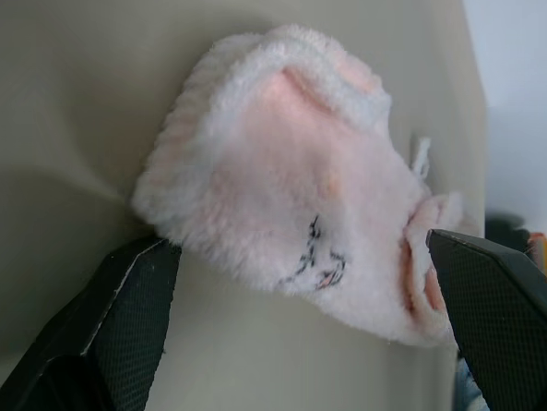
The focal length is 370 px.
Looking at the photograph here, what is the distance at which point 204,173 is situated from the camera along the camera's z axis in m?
0.077

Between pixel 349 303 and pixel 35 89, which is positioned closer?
pixel 35 89

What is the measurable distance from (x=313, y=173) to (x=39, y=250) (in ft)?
0.238

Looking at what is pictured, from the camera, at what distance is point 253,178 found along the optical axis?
3.48 inches

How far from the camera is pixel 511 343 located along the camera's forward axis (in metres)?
0.066

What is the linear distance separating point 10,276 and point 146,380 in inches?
1.31

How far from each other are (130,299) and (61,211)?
2.6 centimetres

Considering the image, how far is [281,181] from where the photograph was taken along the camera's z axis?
9.7cm

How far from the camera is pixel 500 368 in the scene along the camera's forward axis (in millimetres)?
69

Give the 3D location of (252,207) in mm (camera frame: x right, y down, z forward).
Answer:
(-5, 0, 86)

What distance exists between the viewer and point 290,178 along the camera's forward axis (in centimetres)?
10.0

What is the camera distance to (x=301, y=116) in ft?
0.352

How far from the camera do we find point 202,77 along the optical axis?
0.087 m

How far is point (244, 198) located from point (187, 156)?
0.055 ft

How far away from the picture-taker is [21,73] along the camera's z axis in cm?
7.0

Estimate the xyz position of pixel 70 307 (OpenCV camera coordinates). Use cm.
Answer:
(-3.5, 1.8, 6.2)

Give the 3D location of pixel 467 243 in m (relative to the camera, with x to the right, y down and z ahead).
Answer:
(0.045, 0.009, 0.084)

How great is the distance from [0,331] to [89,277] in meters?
0.018

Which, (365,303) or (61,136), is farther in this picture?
(365,303)

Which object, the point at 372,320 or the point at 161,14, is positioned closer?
the point at 161,14
